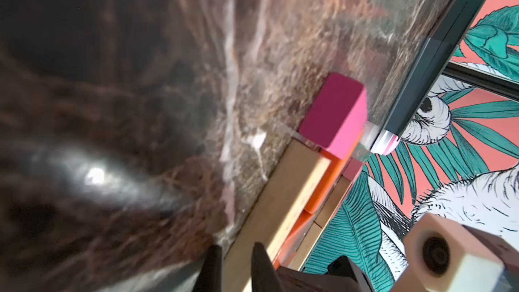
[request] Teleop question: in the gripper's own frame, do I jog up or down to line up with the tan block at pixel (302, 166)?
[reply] up
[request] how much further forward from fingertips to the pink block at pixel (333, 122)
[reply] roughly 2 cm
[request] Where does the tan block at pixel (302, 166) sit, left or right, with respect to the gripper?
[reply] right
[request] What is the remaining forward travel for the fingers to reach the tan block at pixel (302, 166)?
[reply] roughly 2 cm
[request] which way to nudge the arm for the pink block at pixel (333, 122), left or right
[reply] right
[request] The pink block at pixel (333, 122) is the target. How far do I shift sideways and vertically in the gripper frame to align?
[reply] right by 4 cm; up by 4 cm
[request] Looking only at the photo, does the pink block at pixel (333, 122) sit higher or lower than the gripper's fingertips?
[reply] higher
